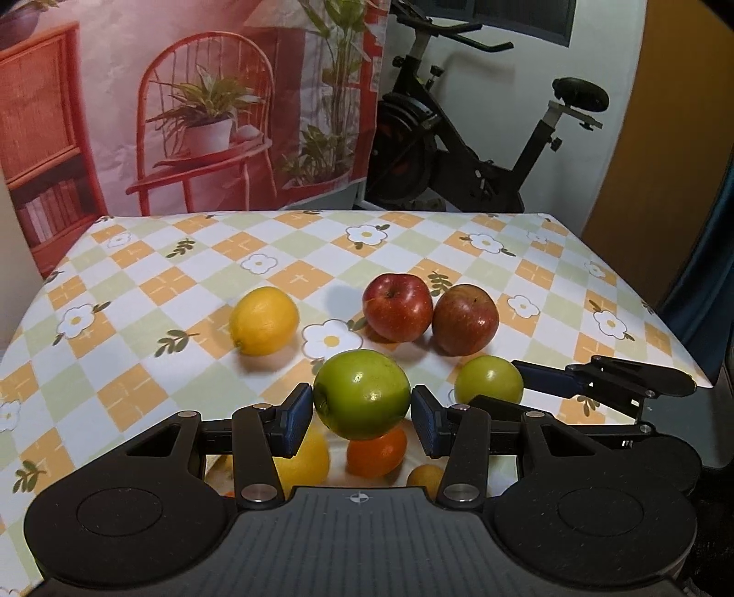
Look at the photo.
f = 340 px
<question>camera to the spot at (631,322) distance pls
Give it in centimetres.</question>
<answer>Around 37.3 cm.</answer>
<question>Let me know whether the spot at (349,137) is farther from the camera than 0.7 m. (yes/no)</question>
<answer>Yes.</answer>
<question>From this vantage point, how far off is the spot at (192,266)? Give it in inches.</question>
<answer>Around 15.1 in.</answer>
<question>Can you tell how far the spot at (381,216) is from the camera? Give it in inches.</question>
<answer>Around 20.4 in.</answer>
